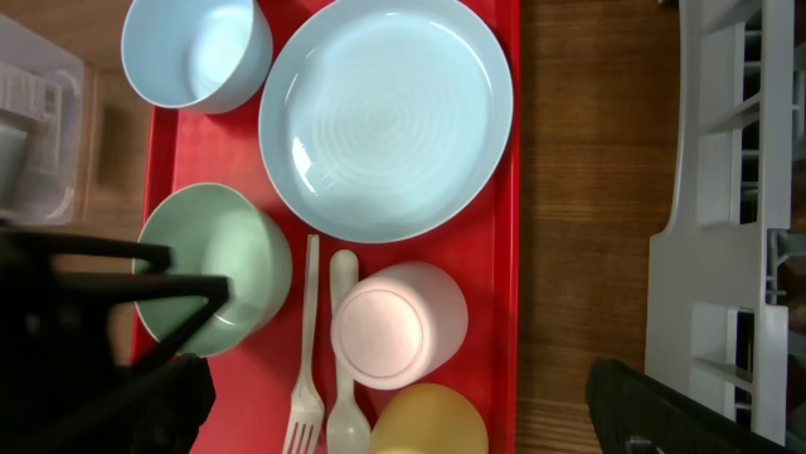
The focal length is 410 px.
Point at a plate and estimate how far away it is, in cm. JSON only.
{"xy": [387, 101], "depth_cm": 30.5}
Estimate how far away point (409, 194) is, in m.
0.294
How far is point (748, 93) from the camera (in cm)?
19.2
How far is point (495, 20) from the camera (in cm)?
29.0
